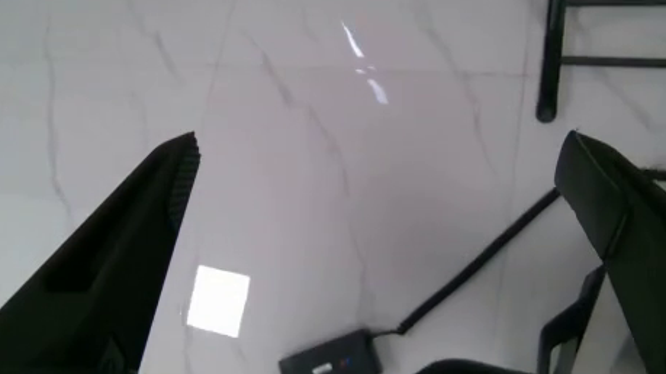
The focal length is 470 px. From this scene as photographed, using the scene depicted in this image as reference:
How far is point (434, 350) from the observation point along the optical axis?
97.8cm

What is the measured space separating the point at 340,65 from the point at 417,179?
346mm

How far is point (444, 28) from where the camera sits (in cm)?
109.4

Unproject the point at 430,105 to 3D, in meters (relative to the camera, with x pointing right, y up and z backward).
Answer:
(0.222, 0.188, -1.069)

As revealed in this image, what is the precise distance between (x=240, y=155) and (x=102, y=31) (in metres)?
0.659

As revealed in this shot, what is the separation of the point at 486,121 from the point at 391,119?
0.214 m

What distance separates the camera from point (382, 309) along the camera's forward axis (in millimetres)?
1025

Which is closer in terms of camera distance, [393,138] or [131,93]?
[393,138]

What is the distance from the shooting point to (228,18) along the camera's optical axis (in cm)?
128.8

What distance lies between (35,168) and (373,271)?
41.54 inches

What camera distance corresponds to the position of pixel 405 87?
1095 mm

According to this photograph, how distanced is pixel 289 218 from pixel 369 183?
207 millimetres

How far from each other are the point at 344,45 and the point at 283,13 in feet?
0.683

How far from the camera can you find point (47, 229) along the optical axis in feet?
4.395

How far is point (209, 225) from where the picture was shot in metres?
1.184

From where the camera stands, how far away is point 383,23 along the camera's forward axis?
3.752 ft

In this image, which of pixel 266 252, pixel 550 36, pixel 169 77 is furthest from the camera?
pixel 169 77

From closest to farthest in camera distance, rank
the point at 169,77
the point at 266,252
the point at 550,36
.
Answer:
the point at 550,36 < the point at 266,252 < the point at 169,77

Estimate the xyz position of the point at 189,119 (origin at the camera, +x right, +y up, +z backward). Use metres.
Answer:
(-0.383, 0.181, -1.258)

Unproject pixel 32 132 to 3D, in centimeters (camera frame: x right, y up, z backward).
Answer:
(-90.9, 16.6, -142.4)

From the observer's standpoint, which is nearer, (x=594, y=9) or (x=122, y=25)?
(x=594, y=9)

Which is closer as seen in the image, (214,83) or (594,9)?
(594,9)

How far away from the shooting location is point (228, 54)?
126.2 cm
